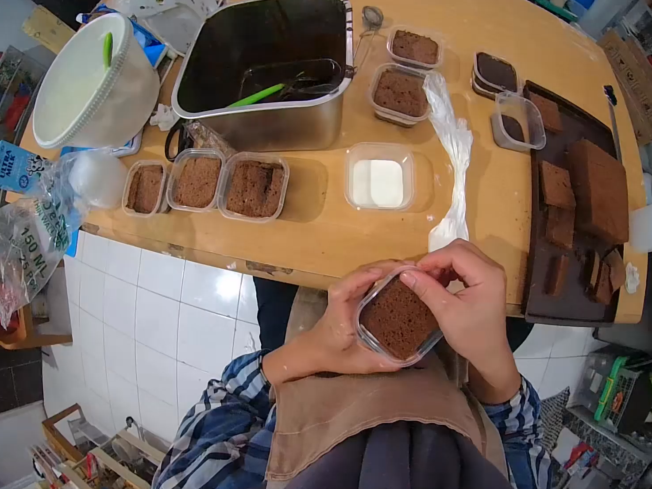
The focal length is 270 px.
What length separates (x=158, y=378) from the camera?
1.084m

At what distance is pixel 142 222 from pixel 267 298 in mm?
282

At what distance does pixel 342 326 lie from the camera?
0.217 metres

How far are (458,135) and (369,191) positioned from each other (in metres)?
0.124

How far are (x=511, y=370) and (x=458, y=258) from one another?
14.0cm

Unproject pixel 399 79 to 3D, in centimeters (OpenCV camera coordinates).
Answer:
(9.0, -20.4, 28.3)

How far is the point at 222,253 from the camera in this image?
0.331 metres

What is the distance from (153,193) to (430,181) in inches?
13.94

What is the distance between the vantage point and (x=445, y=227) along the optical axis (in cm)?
26.0

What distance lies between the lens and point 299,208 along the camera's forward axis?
1.068 feet

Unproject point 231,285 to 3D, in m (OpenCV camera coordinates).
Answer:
(-0.399, 0.172, 1.096)

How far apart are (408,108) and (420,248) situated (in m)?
0.167

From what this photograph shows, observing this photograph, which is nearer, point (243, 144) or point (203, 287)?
point (243, 144)

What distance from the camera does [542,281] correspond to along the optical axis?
0.883 feet

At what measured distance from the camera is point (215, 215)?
0.334 meters

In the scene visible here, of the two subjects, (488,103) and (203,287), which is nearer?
(488,103)

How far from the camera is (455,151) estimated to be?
26.1cm

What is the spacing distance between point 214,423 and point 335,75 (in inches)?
17.72

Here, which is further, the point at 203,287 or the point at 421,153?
the point at 203,287

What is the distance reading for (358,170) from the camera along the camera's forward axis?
315 mm

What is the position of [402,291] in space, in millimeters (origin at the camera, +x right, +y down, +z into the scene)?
(67, 42, 231)
